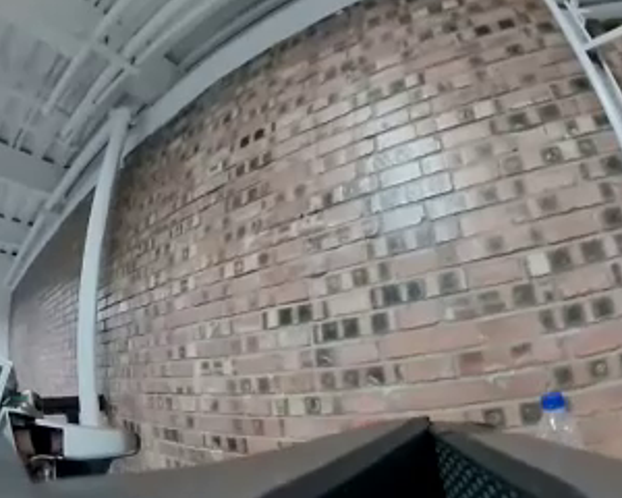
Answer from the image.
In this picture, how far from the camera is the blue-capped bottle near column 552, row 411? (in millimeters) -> 285 millimeters.
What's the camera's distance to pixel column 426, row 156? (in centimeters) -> 75.3 centimeters.
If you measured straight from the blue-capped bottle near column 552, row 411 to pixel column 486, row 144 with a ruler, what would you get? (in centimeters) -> 62.0 centimeters.
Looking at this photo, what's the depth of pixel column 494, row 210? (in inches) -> 24.2 inches.
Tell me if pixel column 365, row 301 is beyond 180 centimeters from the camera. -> No.
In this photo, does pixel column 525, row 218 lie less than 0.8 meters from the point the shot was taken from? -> Yes.
